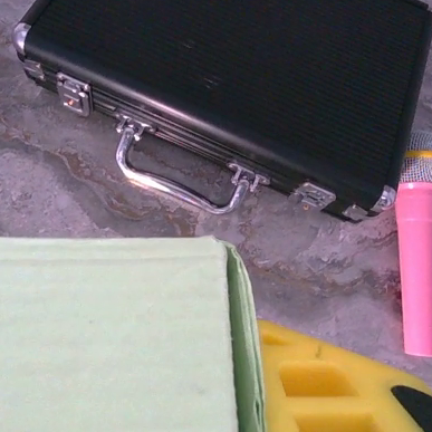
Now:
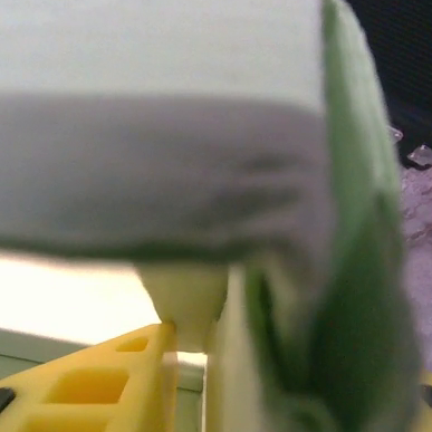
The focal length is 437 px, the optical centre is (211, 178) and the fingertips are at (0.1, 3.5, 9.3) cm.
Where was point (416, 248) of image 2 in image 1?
[354, 294]
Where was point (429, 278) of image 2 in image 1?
[367, 322]
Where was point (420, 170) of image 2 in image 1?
[354, 223]
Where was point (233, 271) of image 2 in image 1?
out of view
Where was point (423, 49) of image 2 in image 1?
[349, 118]
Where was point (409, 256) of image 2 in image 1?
[348, 302]
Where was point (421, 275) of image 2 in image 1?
[359, 319]
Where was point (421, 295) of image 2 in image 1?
[360, 338]
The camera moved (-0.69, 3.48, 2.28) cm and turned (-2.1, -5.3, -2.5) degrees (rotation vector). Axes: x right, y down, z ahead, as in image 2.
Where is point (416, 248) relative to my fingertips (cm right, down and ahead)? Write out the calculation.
Same point in image 1: (354, 294)
Lens distortion: small
Without the rotation = (354, 294) rotated by (2.1, 5.3, 2.5) degrees = (394, 288)
Parallax in y = 288 - 248 = 40 px
Pixels from centre = 288 - 178 = 110 px
Depth = (focal length * move down - pixels from centre * move ahead) / parallax = (437 * 3.48 - 110 * 2.28) / 40 = (1520.76 - 250.8) / 40 = 1269.96 / 40 = 31.7 cm
Right of the camera ~ 15.1 cm
Down from the camera ~ 5.2 cm
Offset = (right, down, depth) - fingertips = (15.1, 5.2, 31.7) - (0.1, 3.5, 9.3) = (15.0, 1.7, 22.4) cm
Would the fingertips close on that exact spot? no
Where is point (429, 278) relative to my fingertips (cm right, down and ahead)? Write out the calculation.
Same point in image 1: (367, 322)
Lens distortion: small
Without the rotation = (367, 322) rotated by (2.1, 5.3, 2.5) degrees = (406, 317)
Parallax in y = 317 - 278 = 39 px
Pixels from centre = 317 - 178 = 139 px
Depth = (focal length * move down - pixels from centre * move ahead) / parallax = (437 * 3.48 - 139 * 2.28) / 39 = (1520.76 - 316.92) / 39 = 1203.84 / 39 = 30.9 cm
Right of the camera ~ 15.6 cm
Down from the camera ~ 7.2 cm
Offset = (right, down, depth) - fingertips = (15.6, 7.2, 30.9) - (0.1, 3.5, 9.3) = (15.5, 3.7, 21.6) cm
Would the fingertips close on that exact spot? no
